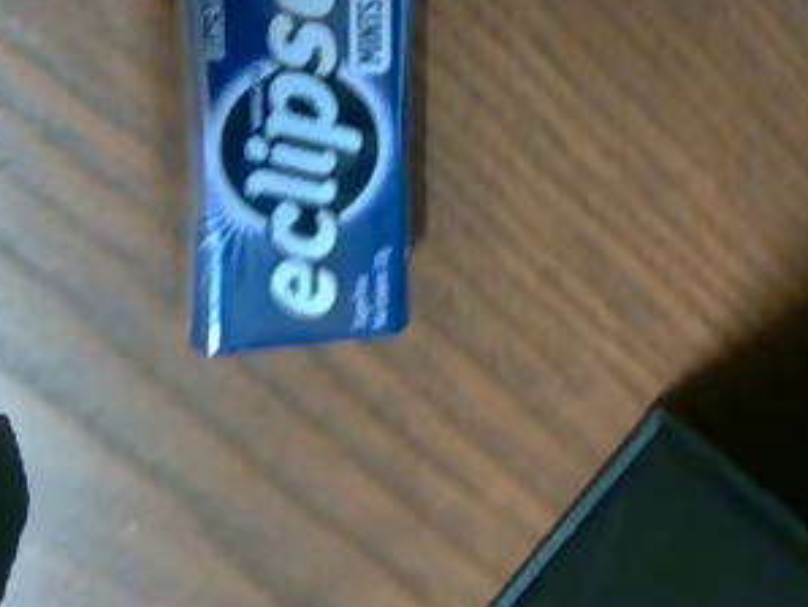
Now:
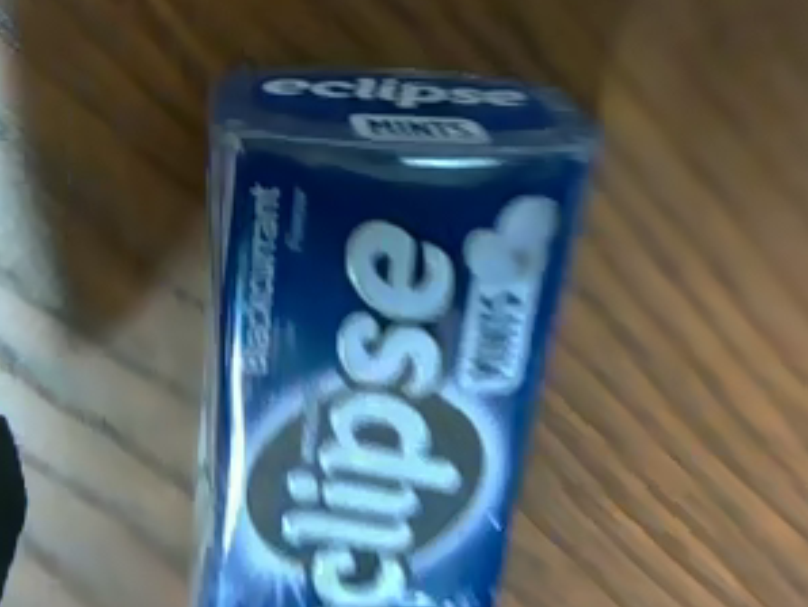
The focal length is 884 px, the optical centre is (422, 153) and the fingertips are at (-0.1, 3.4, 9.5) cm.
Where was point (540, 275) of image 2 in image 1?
out of view
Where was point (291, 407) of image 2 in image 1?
[242, 86]
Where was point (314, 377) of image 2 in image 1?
[256, 63]
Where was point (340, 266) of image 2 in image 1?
out of view
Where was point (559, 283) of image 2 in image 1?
out of view
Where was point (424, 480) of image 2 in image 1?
[338, 144]
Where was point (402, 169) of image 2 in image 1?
out of view
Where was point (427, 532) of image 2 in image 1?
[349, 193]
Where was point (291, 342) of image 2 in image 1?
[238, 37]
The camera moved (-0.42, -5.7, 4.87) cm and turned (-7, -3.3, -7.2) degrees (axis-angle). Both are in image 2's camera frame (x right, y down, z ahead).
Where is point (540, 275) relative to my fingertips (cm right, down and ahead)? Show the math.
Same point in image 1: out of view, so can't triangulate
Estimated depth: about 9.1 cm
Right of the camera = (x - centre x) * depth / focal length = (540 - 422) * 9.1 / 884 = 1.2 cm
Down from the camera = (y - centre y) * depth / focal length = (275 - 153) * 9.1 / 884 = 1.3 cm
From the fingertips = (right, down, depth) - fingertips = (1.2, 1.3, 9.1) - (-0.1, 3.4, 9.5) = (1.3, -2.1, -0.4) cm
Between the fingers? no
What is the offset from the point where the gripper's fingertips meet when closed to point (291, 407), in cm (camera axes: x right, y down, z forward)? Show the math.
Same point in image 1: (242, 86)
Lens distortion: small
Without the rotation = (242, 86) rotated by (7, 3.3, 7.2) degrees = (308, -42)
Parallax in y = -42 - 407 = -449 px
Pixels from centre = -42 - 153 = -195 px
Depth = (focal length * move down - pixels from centre * move ahead) / parallax = (884 * (-5.7) - (-195) * 4.87) / (-449) = (-5038.8 - (-949.65)) / (-449) = -4089.15 / (-449) = 9.1 cm
Right of the camera = (x - centre x) * depth / focal length = (291 - 422) * 9.1 / 884 = -1.3 cm
Down from the camera = (y - centre y) * depth / focal length = (407 - 153) * 9.1 / 884 = 2.6 cm
From the fingertips = (right, down, depth) - fingertips = (-1.3, 2.6, 9.1) - (-0.1, 3.4, 9.5) = (-1.2, -0.8, -0.4) cm
Between the fingers? yes
